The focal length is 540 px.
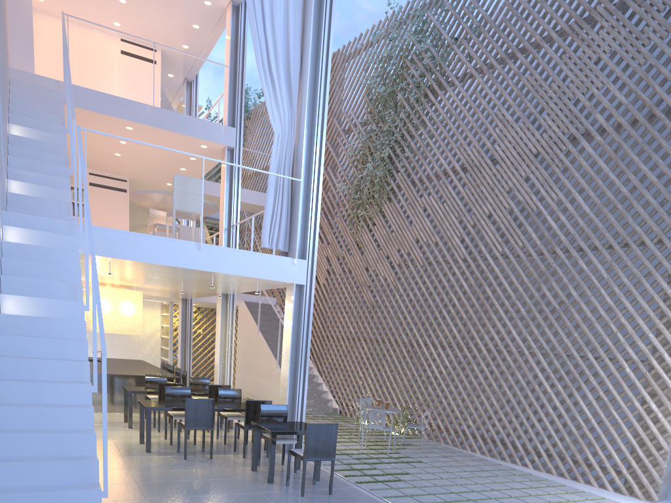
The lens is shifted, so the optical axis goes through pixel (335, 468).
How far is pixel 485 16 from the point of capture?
4.46 meters

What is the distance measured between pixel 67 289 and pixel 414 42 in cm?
448

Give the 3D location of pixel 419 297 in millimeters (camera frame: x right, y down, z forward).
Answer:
(822, -1679, 5305)

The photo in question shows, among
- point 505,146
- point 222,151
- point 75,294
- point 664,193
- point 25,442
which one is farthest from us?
point 222,151

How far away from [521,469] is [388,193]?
3348 mm

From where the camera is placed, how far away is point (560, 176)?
3.99 m

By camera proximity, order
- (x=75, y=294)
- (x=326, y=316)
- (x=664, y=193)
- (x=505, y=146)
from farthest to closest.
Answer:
(x=326, y=316)
(x=505, y=146)
(x=664, y=193)
(x=75, y=294)

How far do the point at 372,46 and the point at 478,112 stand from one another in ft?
6.76

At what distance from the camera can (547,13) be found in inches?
161

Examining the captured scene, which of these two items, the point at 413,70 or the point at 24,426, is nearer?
the point at 24,426

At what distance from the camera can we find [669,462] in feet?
11.8

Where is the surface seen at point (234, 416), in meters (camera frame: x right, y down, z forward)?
(-0.79, -0.40, 4.19)

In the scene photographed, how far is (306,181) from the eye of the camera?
3.71m

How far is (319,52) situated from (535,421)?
299 centimetres

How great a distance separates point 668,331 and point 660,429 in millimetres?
634

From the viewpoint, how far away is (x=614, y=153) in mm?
3663

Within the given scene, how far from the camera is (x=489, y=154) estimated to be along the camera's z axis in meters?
6.17

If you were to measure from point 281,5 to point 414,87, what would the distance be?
218cm

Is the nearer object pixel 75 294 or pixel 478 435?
pixel 75 294

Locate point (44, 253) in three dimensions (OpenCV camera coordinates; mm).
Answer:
(-1552, -1149, 2879)

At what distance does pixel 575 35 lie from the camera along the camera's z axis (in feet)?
12.6

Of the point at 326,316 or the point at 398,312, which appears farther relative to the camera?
the point at 326,316

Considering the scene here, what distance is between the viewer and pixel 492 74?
14.6 feet
